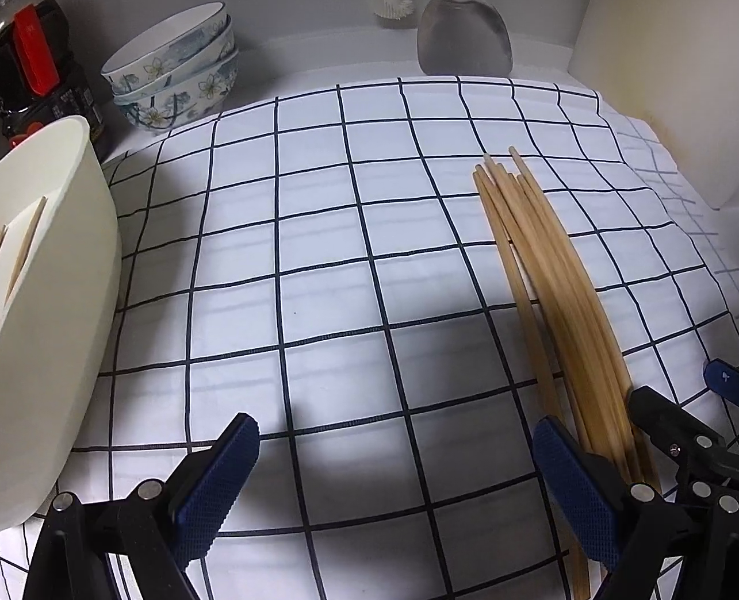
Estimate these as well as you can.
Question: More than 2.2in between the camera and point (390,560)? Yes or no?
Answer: Yes

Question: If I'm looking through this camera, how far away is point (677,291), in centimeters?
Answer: About 16.0cm

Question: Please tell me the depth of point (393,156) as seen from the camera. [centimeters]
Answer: About 21.7cm

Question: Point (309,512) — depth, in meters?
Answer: About 0.114m

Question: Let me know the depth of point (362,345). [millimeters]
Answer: About 150mm

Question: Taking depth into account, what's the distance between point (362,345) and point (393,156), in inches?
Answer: About 5.2in

